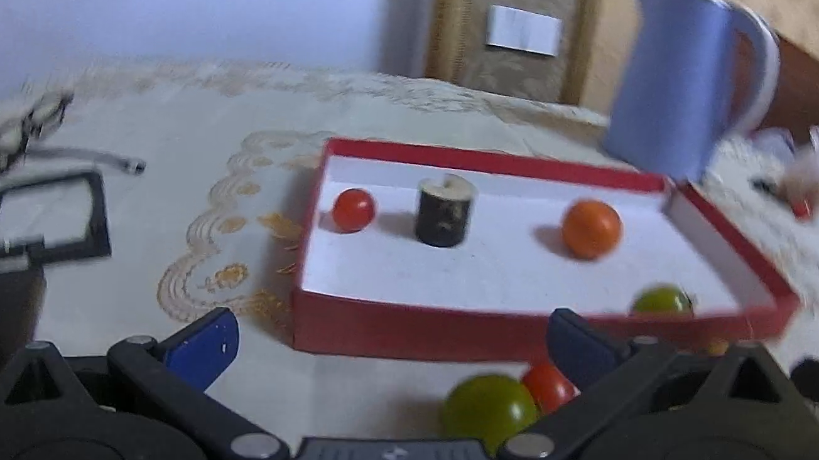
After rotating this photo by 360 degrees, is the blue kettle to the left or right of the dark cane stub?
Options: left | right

right

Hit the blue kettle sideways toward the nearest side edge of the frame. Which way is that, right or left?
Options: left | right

right

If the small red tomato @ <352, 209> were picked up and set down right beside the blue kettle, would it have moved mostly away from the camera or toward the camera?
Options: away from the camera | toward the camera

away from the camera

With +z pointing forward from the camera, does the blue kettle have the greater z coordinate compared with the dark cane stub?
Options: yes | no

yes

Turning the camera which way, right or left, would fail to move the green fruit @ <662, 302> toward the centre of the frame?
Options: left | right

left

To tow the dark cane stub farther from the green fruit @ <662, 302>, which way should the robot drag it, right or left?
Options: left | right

left

